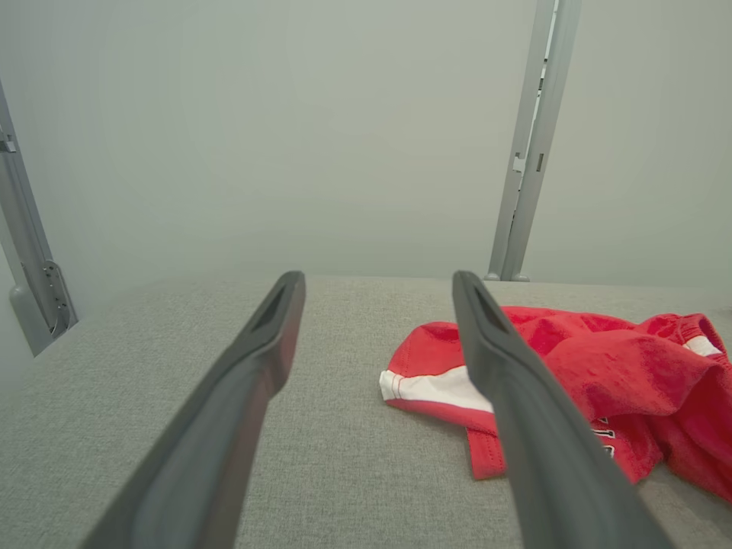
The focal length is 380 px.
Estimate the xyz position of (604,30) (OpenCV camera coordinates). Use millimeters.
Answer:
(418, -427, 626)

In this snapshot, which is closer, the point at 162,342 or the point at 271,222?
the point at 162,342

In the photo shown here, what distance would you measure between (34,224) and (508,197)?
975 millimetres

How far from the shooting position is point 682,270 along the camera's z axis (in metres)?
0.83

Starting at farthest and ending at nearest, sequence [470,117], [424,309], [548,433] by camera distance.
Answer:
[470,117] → [424,309] → [548,433]

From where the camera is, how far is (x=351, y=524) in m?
0.22

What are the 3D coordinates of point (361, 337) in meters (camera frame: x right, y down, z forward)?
(-0.003, 0.062, 0.371)

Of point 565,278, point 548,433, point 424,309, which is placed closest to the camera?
point 548,433

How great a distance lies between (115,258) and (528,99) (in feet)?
2.96

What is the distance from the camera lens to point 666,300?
483 millimetres

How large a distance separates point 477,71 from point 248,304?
568 mm

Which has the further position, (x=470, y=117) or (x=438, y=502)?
(x=470, y=117)

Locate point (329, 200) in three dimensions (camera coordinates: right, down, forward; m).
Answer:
(-0.073, -0.149, 0.752)

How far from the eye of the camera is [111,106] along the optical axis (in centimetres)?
66.2

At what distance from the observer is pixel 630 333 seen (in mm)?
245

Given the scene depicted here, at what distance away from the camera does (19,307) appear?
0.68 m

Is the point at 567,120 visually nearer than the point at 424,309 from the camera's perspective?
No

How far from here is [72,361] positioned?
34.7 centimetres

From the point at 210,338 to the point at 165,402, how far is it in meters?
0.08

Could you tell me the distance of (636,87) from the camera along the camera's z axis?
26.19 inches

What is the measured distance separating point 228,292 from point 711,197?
95.8 centimetres

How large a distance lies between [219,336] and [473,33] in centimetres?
63.9

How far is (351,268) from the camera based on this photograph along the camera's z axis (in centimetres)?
82.0
